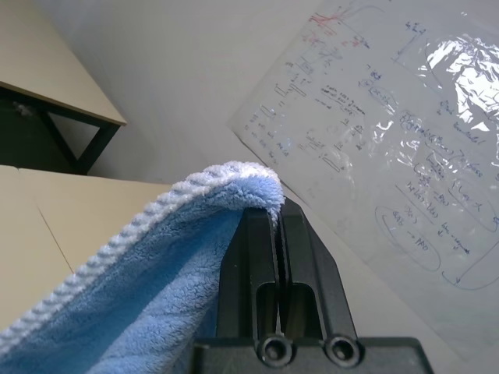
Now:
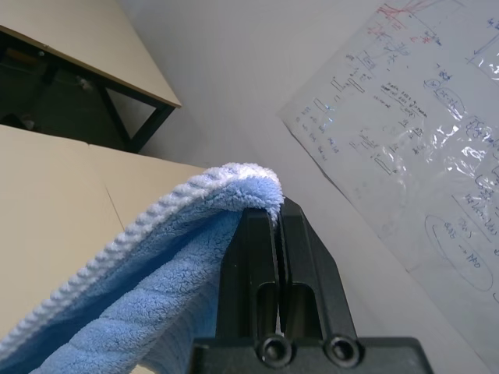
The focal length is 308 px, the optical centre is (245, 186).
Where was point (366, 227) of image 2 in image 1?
[322, 225]
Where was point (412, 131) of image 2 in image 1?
[353, 128]
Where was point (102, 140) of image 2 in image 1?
[47, 166]
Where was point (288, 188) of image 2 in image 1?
hidden
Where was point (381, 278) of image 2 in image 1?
[342, 273]
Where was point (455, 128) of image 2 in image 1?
[390, 123]
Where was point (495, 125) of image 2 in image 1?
[424, 117]
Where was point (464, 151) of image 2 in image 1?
[401, 143]
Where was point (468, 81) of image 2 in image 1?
[396, 79]
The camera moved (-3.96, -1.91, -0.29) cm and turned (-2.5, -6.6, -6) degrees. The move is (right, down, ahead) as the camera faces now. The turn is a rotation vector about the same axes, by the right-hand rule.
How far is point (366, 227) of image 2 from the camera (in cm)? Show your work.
Match in image 1: (322, 225)
Lens distortion: small
Without the rotation = (322, 225) rotated by (2.5, 6.6, 6) degrees = (356, 223)
Disparity in x = 356 - 366 = -10 px
Pixels from centre = 356 - 245 = 111 px
Depth = (focal length * move right - pixels from centre * move ahead) / disparity = (308 * (-3.96) - 111 * (-0.29)) / (-10) = (-1219.68 - (-32.19)) / (-10) = -1187.49 / (-10) = 118.7 cm
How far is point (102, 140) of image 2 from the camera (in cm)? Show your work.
Match in image 1: (47, 166)
Lens distortion: small
Without the rotation = (47, 166) rotated by (2.5, 6.6, 6) degrees = (97, 137)
Disparity in x = 97 - 102 = -5 px, too small to triangulate
Estimated depth ~ 184.5 cm
